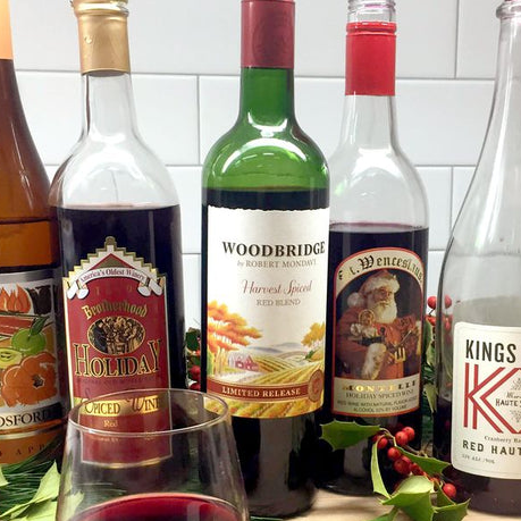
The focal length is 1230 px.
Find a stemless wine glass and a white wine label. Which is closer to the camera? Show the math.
Stemless wine glass: at (151, 503), depth ≈ 58.3 cm
White wine label: at (267, 310), depth ≈ 66.1 cm
Depths: 58.3 < 66.1
Answer: stemless wine glass
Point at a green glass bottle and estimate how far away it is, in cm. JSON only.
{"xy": [269, 255], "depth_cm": 65.6}
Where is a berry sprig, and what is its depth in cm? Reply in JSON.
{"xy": [409, 490], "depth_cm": 67.1}
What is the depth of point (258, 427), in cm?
67.3
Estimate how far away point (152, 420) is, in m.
0.613
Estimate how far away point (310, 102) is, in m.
0.921
